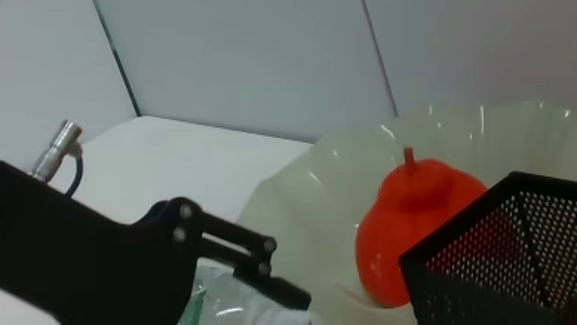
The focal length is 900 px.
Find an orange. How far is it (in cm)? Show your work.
Position in the image: (417, 218)
Edges: (363, 287), (447, 165)
Size in pixels = sqrt((447 - 363)**2 + (287 - 165)**2) = 148 px
Real size ~ 8.3 cm
Distance = focal length * real size / size in pixels = 900 * 8.3 / 148 = 50.5 cm
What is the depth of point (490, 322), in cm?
30.4
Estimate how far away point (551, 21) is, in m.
0.529
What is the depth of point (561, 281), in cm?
36.6
